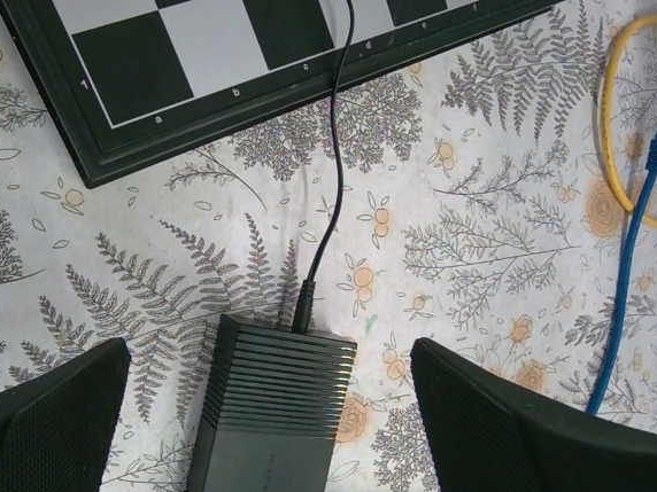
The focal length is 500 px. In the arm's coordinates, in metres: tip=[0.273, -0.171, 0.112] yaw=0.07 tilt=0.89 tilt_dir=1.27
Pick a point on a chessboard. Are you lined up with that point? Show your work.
Chessboard: at (163, 73)
Going straight down, the gripper lands at: (189, 307)
Gap right in the picture ~ -0.019 m
Gap up in the picture ~ 0.098 m
Picture right, in the arm's axes = (cos(yaw), sin(yaw)) = (cos(0.07), sin(0.07)) = (0.998, 0.070)
Picture up, in the arm's axes = (-sin(yaw), cos(yaw)) = (-0.070, 0.998)
Move = gap right * picture right + gap up * picture up = -0.019 * (0.998, 0.070) + 0.098 * (-0.070, 0.998) = (-0.026, 0.096) m
Target = tip + move = (0.273, -0.171) + (-0.026, 0.096) = (0.247, -0.075) m
Distance to move = sqrt((-0.026)**2 + 0.096**2) = 0.099 m
Lined up (within 0.02 m)? 0.099 >= 0.02, so no
